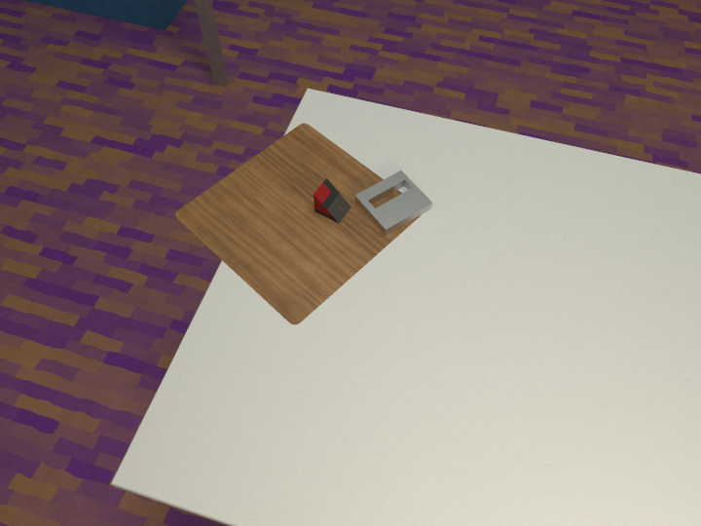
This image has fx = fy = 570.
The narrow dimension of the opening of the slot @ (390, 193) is 1 inch.
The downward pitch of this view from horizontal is 58 deg.
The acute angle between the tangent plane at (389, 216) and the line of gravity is 90 deg.
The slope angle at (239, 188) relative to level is 0 deg.
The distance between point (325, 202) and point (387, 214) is 5 inches.
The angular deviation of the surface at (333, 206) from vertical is 46 deg.
